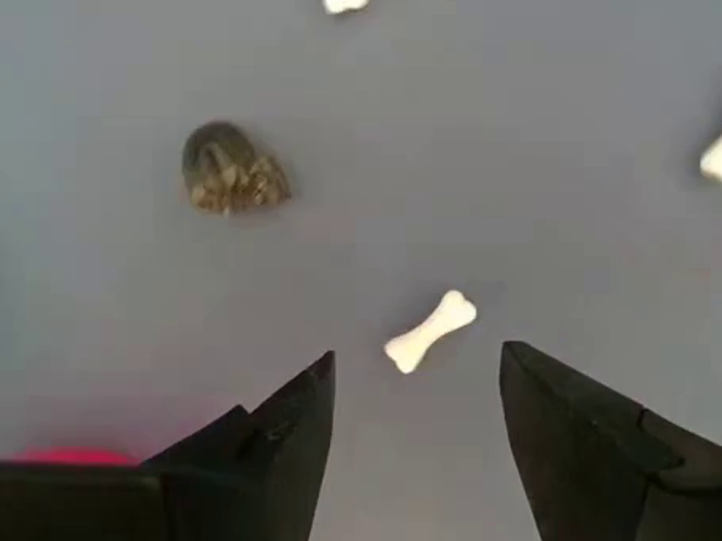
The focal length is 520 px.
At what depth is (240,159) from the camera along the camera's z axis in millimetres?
117

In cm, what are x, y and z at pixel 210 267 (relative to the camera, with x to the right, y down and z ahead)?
(-4.0, -0.1, 13.5)

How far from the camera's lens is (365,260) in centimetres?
13.2

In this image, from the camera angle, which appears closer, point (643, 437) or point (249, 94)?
point (643, 437)

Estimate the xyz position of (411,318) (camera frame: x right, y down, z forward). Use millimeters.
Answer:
(13, 12, 134)

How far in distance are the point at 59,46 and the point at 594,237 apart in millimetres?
140

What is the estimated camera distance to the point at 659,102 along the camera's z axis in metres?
0.120

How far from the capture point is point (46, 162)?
13.2cm

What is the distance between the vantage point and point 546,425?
8.5cm

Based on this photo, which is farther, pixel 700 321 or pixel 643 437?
pixel 700 321

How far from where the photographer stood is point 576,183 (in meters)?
0.125

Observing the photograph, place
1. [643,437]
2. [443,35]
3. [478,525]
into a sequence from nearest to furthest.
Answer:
[643,437], [443,35], [478,525]

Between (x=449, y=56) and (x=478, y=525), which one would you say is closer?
(x=449, y=56)

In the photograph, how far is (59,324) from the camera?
14.1cm

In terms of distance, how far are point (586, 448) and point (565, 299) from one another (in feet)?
0.207

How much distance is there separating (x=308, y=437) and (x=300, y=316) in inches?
2.39

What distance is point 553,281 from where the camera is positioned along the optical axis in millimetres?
130

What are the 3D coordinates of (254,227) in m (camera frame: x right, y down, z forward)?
(-0.027, -0.011, 0.132)

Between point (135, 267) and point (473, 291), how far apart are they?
8.9 centimetres

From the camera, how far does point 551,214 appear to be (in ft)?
0.415

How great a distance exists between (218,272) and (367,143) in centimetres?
5.1

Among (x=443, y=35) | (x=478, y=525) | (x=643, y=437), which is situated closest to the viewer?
(x=643, y=437)

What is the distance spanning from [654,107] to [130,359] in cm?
14.8
